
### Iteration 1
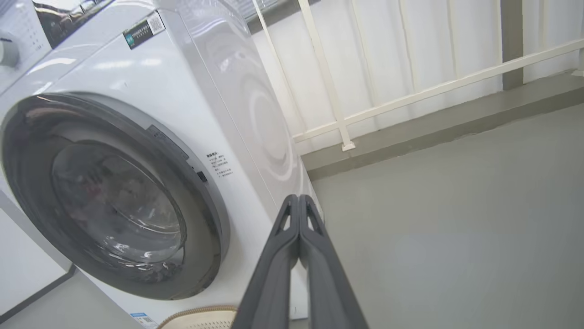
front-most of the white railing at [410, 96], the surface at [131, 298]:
the surface at [131, 298]
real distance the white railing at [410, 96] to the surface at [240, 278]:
1.011 metres

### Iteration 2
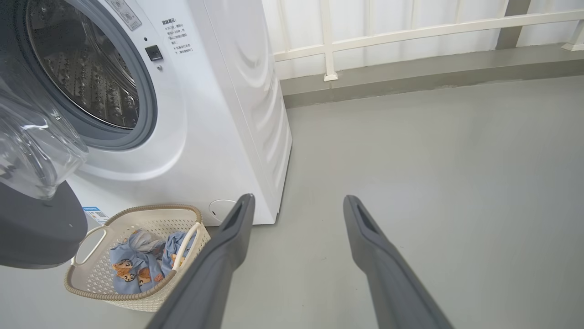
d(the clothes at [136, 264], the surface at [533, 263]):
0.806 metres

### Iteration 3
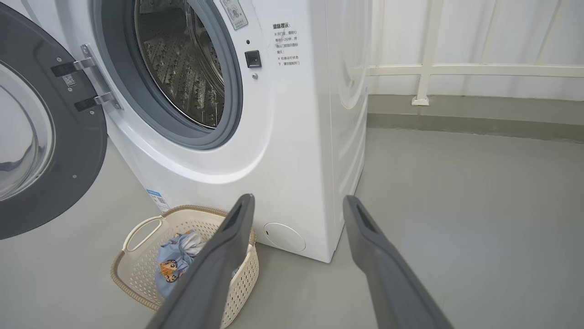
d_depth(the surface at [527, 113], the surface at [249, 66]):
0.484 metres
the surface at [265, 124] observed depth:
0.355 metres
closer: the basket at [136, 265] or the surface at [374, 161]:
the basket at [136, 265]
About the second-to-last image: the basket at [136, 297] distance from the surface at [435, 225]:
0.610 metres
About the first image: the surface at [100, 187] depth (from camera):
0.486 metres

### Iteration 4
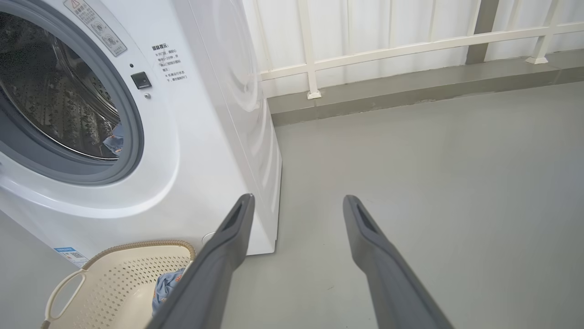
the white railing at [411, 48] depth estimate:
0.980 metres
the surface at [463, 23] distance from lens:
0.933 metres
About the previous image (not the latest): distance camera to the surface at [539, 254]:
0.453 metres
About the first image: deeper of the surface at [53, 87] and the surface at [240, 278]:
the surface at [240, 278]
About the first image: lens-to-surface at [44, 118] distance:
0.338 metres
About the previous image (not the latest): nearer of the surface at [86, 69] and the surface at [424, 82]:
the surface at [86, 69]
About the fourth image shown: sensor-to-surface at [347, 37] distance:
1.007 metres
